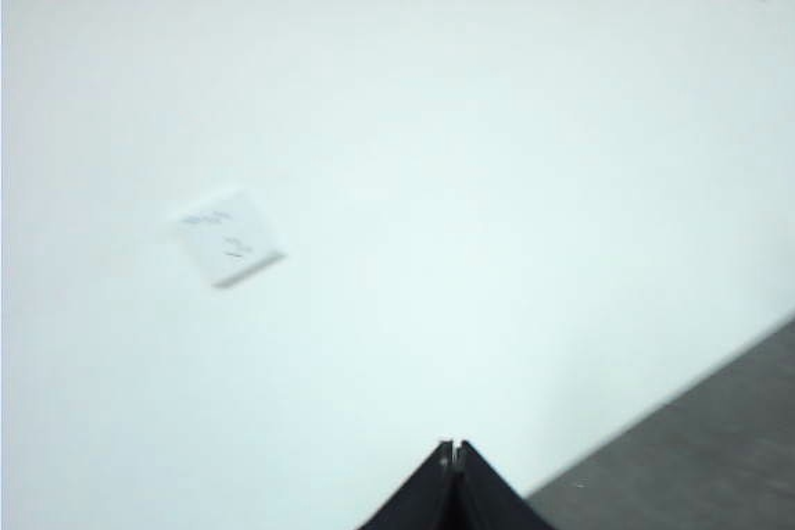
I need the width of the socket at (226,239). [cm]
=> 9.5 cm
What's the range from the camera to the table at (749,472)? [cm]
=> 75.4 cm
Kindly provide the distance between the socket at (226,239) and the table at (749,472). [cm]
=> 67.5 cm
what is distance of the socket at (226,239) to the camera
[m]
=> 0.734 m
